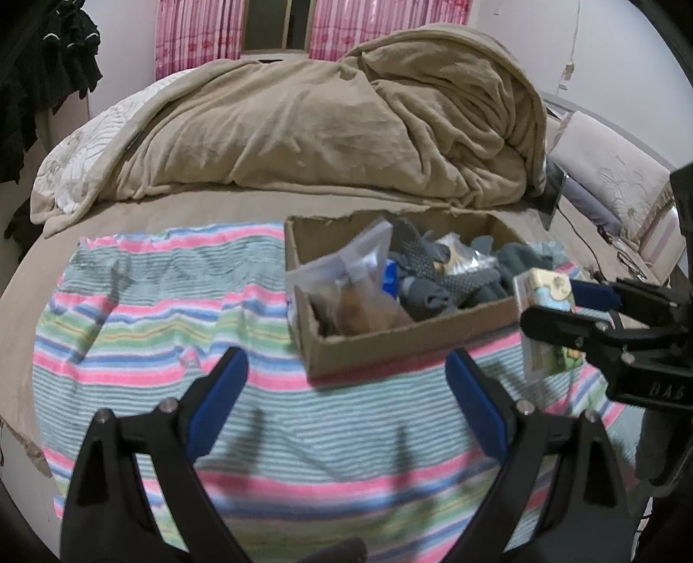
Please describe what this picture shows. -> A robot's grippers are over a bed with a striped cloth and an open cardboard box of mixed items, and one gripper at the right holds a small colourful pack.
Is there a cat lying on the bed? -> No, there is no cat on the bed.
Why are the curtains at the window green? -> They aren't green; they're pink.
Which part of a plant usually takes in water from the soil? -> The roots.
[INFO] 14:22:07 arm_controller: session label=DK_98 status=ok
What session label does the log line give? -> DK_98
the beige duvet located at column 347, row 130 vs the box located at column 390, row 342, which is further away -> the beige duvet
